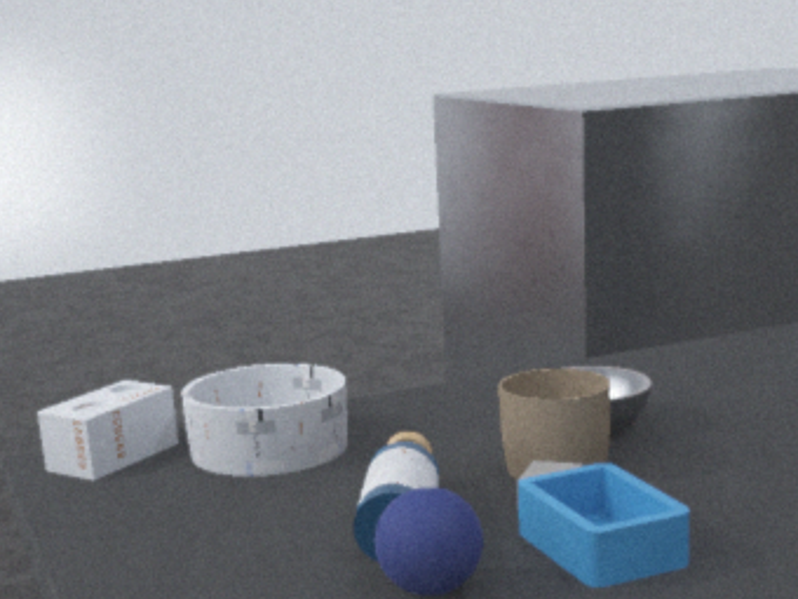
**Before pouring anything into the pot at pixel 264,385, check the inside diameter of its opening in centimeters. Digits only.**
10.5

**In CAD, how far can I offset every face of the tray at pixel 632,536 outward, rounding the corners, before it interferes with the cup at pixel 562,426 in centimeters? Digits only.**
4.8

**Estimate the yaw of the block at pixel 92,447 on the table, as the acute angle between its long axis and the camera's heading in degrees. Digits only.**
34

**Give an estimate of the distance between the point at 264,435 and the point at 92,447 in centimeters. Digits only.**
11.8

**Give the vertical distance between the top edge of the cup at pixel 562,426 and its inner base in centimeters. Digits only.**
5.2

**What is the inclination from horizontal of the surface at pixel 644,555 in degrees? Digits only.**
90

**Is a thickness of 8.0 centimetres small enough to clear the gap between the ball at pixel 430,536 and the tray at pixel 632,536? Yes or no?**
no

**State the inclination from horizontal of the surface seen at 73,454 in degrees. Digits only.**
90

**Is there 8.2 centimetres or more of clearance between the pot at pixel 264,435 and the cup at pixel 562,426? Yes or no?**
yes

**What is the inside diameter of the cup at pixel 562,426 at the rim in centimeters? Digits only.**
6.9

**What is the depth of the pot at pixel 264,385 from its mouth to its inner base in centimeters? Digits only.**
4.0

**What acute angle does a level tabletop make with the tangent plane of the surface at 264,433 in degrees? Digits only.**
88

